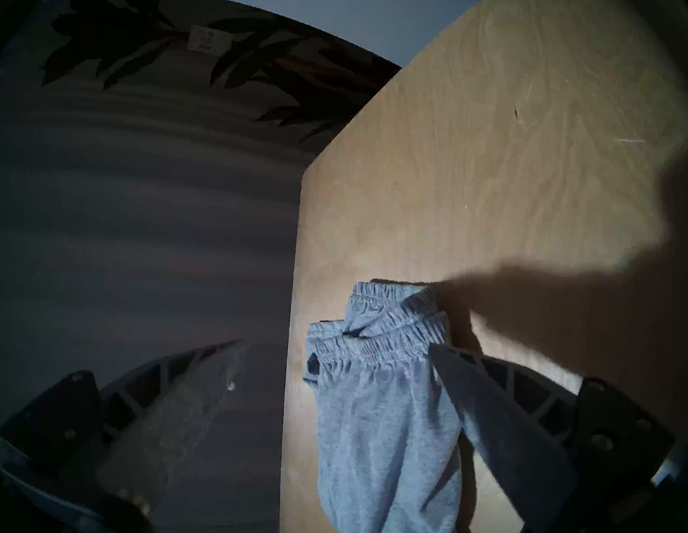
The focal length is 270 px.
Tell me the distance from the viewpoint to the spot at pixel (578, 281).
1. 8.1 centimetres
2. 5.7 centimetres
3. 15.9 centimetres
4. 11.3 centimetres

4.

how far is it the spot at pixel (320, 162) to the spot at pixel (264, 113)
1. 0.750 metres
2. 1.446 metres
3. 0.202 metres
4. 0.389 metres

1.

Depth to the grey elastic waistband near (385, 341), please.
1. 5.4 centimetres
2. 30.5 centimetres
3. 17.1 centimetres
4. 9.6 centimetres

3.

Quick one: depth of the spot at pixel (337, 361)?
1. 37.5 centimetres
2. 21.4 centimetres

2.

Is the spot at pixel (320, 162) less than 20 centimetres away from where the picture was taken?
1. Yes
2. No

2.

